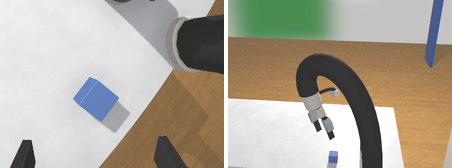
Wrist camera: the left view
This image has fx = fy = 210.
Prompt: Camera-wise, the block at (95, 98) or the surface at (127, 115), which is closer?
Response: The block at (95, 98)

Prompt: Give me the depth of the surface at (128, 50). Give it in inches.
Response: 11.2 in

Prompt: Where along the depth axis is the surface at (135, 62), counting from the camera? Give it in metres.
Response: 0.290 m

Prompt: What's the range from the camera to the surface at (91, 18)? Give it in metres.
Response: 0.259 m

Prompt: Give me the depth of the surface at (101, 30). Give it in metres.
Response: 0.266 m

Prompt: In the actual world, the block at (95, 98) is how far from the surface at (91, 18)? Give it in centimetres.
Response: 10.5 cm

